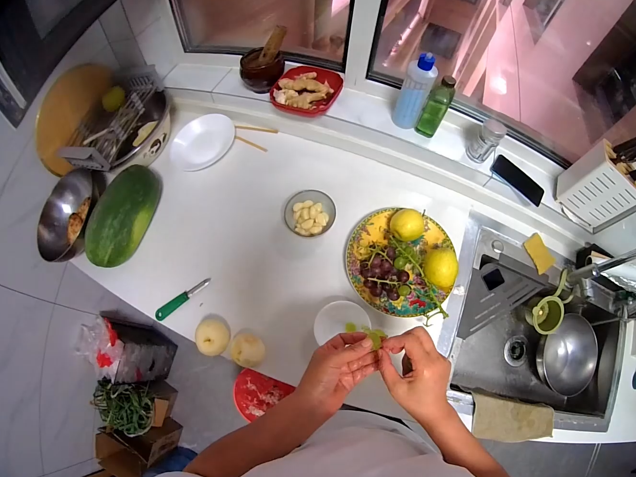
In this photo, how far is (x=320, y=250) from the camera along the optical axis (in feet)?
2.221

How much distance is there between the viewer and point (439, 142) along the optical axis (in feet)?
2.224

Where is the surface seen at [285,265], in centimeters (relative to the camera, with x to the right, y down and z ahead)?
(-7.4, 6.0, 66.2)

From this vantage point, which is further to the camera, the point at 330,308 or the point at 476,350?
the point at 476,350

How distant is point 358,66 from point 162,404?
159.1cm

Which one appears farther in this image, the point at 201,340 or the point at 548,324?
the point at 548,324

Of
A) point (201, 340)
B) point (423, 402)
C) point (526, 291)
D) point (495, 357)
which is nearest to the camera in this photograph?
point (423, 402)

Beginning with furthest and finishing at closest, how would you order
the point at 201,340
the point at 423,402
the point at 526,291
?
the point at 526,291 > the point at 201,340 > the point at 423,402

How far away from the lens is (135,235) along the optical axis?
2.137ft

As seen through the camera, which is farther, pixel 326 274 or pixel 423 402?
pixel 326 274

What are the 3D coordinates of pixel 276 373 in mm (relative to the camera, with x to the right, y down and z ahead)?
(-97, 279, 570)

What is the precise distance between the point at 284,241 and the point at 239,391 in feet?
2.684

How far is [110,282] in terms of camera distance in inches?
29.42

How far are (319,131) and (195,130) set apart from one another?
0.375 m

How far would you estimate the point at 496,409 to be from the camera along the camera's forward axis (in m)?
0.519

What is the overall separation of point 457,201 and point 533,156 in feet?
0.914

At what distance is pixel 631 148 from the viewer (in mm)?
358

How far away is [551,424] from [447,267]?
1.863 ft

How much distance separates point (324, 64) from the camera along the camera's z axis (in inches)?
28.04

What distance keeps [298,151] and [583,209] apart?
2.689 feet

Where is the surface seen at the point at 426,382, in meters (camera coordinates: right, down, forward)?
(0.132, 0.181, 0.318)

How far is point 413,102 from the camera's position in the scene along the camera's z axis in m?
0.588

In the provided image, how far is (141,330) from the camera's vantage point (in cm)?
127.6
